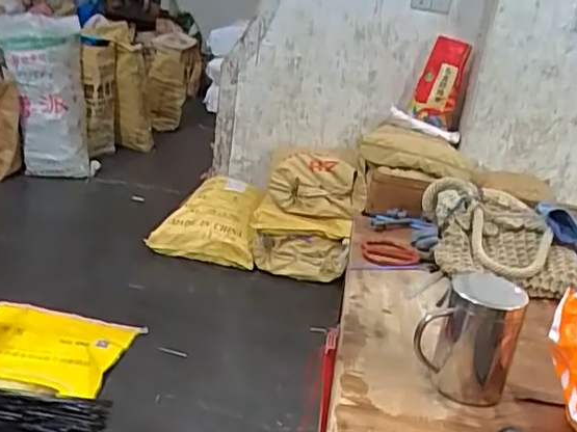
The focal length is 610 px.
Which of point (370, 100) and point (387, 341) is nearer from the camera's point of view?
point (387, 341)

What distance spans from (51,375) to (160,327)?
367 millimetres

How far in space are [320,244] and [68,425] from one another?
1141mm

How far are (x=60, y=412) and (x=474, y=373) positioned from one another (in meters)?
1.193

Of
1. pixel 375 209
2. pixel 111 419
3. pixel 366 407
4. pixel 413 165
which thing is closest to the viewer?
pixel 366 407

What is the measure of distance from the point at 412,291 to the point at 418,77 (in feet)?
5.479

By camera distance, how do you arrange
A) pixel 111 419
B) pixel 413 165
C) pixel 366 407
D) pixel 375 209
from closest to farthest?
1. pixel 366 407
2. pixel 375 209
3. pixel 111 419
4. pixel 413 165

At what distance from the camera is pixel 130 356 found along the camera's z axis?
1.830 m

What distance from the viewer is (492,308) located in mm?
604

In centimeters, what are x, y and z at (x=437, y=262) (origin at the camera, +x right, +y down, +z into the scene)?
(22.5, 7.0, 91.5)

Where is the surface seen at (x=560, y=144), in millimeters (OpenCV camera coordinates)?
(1084, -284, 2398)

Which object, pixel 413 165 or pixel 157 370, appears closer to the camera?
pixel 157 370

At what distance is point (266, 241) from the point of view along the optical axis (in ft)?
7.803

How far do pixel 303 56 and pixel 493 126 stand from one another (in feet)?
2.768

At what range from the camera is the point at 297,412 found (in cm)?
164.0

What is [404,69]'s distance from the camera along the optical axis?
7.332 ft

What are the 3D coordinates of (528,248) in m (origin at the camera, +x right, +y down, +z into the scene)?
(0.382, 0.052, 0.958)

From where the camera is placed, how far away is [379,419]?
59.5 cm

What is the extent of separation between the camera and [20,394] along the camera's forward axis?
1567 millimetres

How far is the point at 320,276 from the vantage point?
2.362 m

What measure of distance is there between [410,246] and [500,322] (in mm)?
404

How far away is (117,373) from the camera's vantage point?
5.765 ft

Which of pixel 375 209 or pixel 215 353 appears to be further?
pixel 215 353
